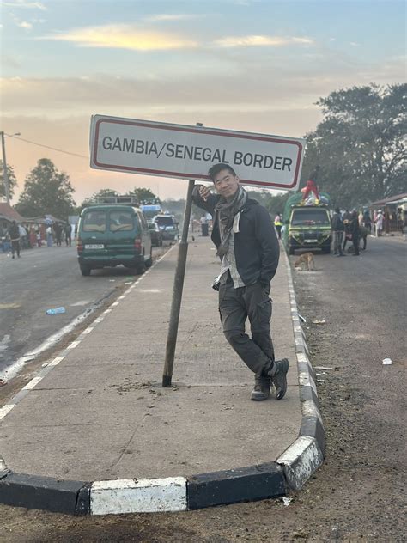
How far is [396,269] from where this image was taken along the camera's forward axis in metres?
20.6

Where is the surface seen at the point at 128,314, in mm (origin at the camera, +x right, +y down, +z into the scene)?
(-1240, 702, 11875)

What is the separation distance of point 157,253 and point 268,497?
28709 mm

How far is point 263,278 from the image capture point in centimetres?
582

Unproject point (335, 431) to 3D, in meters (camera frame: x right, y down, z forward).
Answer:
(1.00, 1.21, 5.45)

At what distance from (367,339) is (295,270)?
39.8 ft

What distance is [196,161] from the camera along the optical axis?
20.9 feet

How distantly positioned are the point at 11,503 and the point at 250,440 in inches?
62.8

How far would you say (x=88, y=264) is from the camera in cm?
2052

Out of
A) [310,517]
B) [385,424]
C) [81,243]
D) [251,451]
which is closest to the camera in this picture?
[310,517]

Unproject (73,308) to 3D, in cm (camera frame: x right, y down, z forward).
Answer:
(-258, 72, 1424)

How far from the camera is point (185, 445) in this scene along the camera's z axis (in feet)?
15.8

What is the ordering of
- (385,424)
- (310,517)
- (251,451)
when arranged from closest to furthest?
(310,517) < (251,451) < (385,424)

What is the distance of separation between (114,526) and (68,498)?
1.22 feet

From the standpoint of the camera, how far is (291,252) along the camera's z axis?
2862cm

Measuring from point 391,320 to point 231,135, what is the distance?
5819 millimetres

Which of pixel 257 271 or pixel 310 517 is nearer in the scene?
pixel 310 517

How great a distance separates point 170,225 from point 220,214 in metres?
38.7

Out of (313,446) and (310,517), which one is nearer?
(310,517)

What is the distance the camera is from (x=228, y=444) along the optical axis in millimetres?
4816

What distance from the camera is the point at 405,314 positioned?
38.3ft

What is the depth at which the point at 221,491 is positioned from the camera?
4.18m
